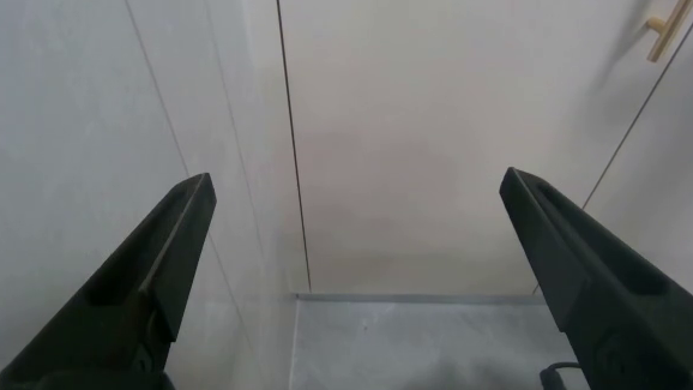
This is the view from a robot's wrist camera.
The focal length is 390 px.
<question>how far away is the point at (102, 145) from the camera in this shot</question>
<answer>Depth: 14.5 cm.</answer>
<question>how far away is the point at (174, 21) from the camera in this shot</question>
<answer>Depth: 20.5 cm.</answer>
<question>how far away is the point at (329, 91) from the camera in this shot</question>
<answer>Depth: 40.1 cm.</answer>
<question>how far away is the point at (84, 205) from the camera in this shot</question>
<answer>Depth: 13.7 cm.</answer>
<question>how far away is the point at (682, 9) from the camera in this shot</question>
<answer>Depth: 34.7 cm.</answer>
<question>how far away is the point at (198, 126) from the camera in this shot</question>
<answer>Depth: 23.9 cm.</answer>
